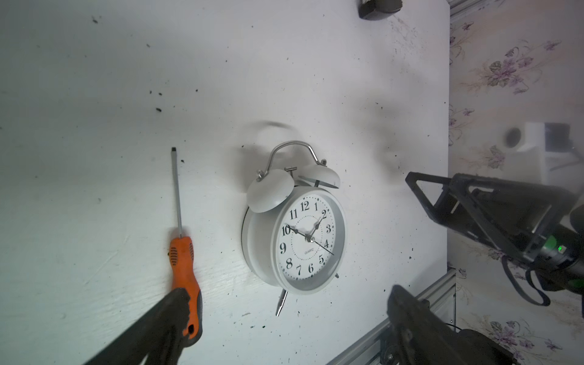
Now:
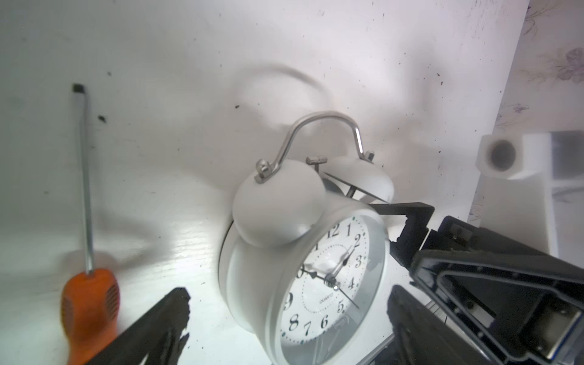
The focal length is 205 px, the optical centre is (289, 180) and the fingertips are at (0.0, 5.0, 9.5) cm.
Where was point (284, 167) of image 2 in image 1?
[271, 172]
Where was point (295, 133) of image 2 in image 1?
[273, 154]
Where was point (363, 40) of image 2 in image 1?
[312, 96]
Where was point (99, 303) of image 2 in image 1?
[187, 248]
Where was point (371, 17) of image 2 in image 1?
[315, 82]
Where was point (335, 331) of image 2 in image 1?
[320, 273]
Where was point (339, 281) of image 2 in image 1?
[315, 239]
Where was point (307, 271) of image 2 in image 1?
[292, 229]
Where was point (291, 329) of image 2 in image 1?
[288, 267]
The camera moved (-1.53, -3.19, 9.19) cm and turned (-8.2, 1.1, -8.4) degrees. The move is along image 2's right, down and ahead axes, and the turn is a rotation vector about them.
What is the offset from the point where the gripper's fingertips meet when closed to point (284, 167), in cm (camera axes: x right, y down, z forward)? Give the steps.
In image 1: (271, 172)
Lens distortion: small
Without the rotation = (271, 172) rotated by (8.2, -1.1, 8.4) degrees = (270, 139)
Parallax in y = 139 - 167 = -28 px
Pixels from centre = 139 - 180 = -41 px
Depth = (focal length * move down - pixels from centre * move ahead) / parallax = (205 * (-3.19) - (-41) * 9.19) / (-28) = (-653.95 - (-376.79)) / (-28) = -277.16 / (-28) = 9.9 cm
Right of the camera = (x - centre x) * depth / focal length = (284 - 289) * 9.9 / 205 = -0.2 cm
Down from the camera = (y - centre y) * depth / focal length = (167 - 180) * 9.9 / 205 = -0.6 cm
Offset = (right, down, depth) - fingertips = (-0.2, -0.6, 9.9) - (0.0, 5.0, 9.5) = (-0.2, -5.6, 0.4) cm
Between the fingers? no
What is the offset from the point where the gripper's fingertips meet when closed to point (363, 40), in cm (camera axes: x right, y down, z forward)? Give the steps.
In image 1: (312, 96)
Lens distortion: small
Without the rotation = (312, 96) rotated by (8.2, -1.1, 8.4) degrees = (325, 64)
Parallax in x = 325 - 363 = -38 px
Pixels from centre = 325 - 289 = 36 px
Depth = (focal length * move right - pixels from centre * move ahead) / parallax = (205 * (-1.53) - 36 * 9.19) / (-38) = (-313.65 - 330.84) / (-38) = -644.49 / (-38) = 17.0 cm
Right of the camera ~ 6.2 cm
Down from the camera ~ -10.9 cm
Offset = (right, down, depth) - fingertips = (6.2, -10.9, 17.0) - (0.0, 5.0, 9.5) = (6.2, -15.9, 7.5) cm
Between the fingers? no
